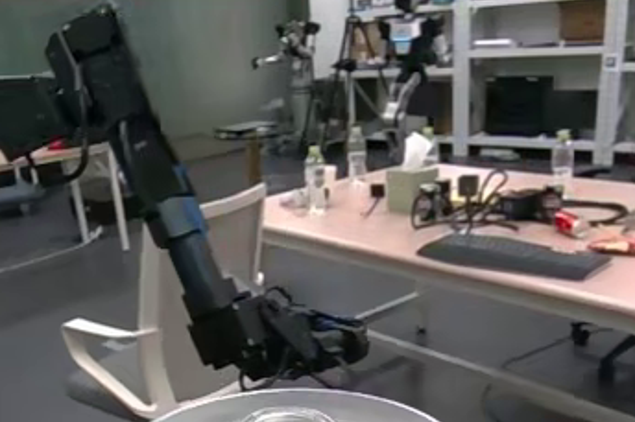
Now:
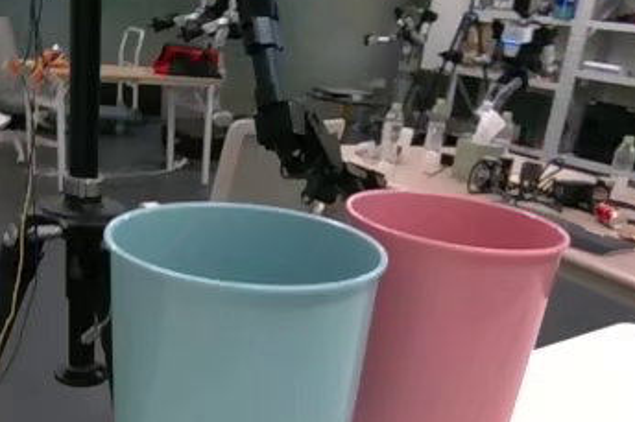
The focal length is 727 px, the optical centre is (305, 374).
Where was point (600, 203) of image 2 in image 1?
[557, 213]
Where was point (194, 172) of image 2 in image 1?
[113, 239]
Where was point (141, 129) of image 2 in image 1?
[46, 203]
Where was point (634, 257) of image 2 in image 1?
[613, 272]
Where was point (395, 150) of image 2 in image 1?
[323, 193]
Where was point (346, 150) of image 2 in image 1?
[269, 203]
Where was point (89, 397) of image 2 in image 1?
out of view
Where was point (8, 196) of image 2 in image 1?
out of view
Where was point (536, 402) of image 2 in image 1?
out of view
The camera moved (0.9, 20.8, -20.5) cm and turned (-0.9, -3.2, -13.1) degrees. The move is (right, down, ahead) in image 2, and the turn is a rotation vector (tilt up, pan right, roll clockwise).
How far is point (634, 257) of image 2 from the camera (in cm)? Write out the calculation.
In image 1: (613, 272)
Lens distortion: small
Without the rotation = (613, 272) rotated by (0.9, 3.2, 13.1) degrees = (679, 337)
Disparity in y = 337 - 257 = 80 px
Pixels from centre = 337 - 374 = -37 px
Depth = (focal length · move down - pixels from centre · move ahead) / disparity = (727 · 20.8 - (-37) · (-20.5)) / 80 = (15121.6 - 758.5) / 80 = 14363.1 / 80 = 179.5 cm
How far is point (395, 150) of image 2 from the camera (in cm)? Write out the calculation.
In image 1: (323, 193)
Lens distortion: small
Without the rotation = (323, 193) rotated by (0.9, 3.2, 13.1) degrees = (406, 194)
Disparity in y = 194 - 150 = 44 px
Pixels from centre = 194 - 374 = -180 px
Depth = (focal length · move down - pixels from centre · move ahead) / disparity = (727 · 20.8 - (-180) · (-20.5)) / 44 = (15121.6 - 3690) / 44 = 11431.6 / 44 = 259.8 cm
